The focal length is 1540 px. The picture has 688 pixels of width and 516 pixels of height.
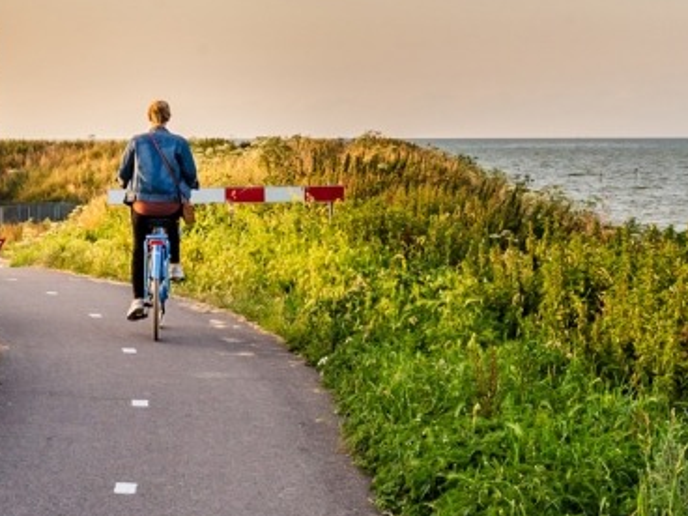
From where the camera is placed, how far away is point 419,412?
1002 centimetres

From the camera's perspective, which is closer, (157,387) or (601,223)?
(157,387)

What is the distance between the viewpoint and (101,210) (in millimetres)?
26140

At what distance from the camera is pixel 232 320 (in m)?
15.7

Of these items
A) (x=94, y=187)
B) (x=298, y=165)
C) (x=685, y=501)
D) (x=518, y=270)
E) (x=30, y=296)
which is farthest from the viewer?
(x=94, y=187)

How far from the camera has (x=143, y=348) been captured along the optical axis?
44.2 ft

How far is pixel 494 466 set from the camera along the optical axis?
27.9 ft

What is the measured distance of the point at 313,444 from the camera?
1024 cm

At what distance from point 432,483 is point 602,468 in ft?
3.03

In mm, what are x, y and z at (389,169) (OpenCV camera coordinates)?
(736, -1478, 25798)

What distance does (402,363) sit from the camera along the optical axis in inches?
443

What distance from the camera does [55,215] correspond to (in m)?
63.7

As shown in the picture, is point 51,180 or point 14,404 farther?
point 51,180

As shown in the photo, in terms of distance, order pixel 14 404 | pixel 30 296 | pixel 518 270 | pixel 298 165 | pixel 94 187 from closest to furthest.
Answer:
pixel 14 404, pixel 518 270, pixel 30 296, pixel 298 165, pixel 94 187

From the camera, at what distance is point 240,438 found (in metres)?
10.2

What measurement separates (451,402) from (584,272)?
4355 mm

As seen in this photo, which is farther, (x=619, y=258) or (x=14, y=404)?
(x=619, y=258)

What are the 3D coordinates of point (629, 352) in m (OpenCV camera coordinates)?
(2.09, 0.69, 11.75)

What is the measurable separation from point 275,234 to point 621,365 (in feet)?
27.5

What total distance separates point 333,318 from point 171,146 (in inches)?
84.4

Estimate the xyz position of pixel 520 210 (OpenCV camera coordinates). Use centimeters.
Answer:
(234, -65, 2104)

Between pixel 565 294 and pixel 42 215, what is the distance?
5377cm

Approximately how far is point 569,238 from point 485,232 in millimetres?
1114
